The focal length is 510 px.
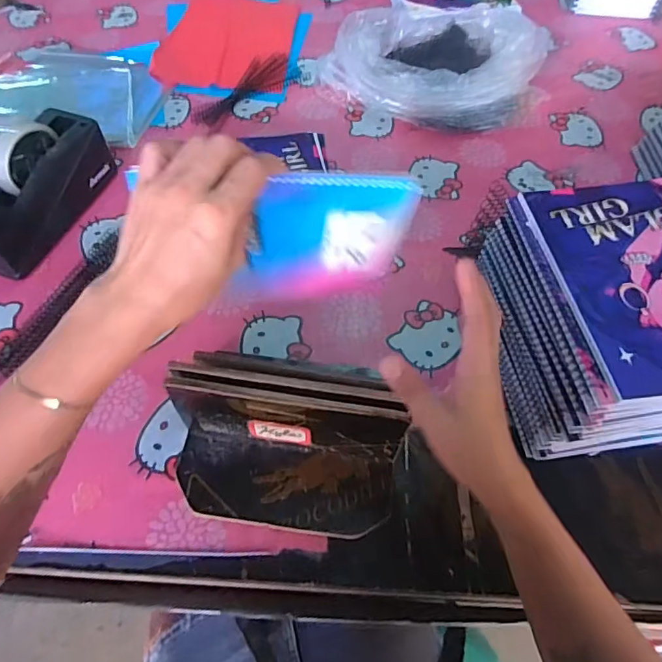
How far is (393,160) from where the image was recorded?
0.71m

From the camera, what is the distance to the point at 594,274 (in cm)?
41.6

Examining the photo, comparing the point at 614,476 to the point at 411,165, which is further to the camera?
the point at 411,165

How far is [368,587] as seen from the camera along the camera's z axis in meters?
0.47

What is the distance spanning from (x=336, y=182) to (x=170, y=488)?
32.5 centimetres

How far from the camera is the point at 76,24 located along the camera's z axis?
2.899ft

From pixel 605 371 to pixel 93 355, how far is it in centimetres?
34.5

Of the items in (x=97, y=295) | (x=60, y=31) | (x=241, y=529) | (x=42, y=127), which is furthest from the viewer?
(x=60, y=31)

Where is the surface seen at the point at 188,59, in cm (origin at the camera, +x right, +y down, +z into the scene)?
(-24.5, -47.1, 81.9)

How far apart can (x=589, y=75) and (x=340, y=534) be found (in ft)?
2.73

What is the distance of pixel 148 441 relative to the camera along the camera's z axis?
1.698 feet

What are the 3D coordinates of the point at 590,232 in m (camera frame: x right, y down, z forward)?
(0.228, -0.088, 0.438)

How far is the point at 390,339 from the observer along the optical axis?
57.3cm

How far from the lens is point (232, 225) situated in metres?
0.30

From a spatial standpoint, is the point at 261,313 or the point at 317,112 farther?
the point at 317,112

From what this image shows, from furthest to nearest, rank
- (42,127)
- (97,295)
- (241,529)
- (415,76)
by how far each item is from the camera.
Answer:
(415,76), (42,127), (241,529), (97,295)

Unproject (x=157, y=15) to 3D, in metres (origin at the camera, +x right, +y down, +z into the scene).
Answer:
(-0.334, -0.609, 0.899)

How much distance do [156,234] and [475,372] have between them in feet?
0.78

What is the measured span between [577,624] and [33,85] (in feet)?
3.21

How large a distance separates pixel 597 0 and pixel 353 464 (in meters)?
0.98

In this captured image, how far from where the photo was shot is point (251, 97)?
775 mm

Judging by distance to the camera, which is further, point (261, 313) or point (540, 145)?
point (540, 145)

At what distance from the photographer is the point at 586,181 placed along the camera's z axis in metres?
0.70
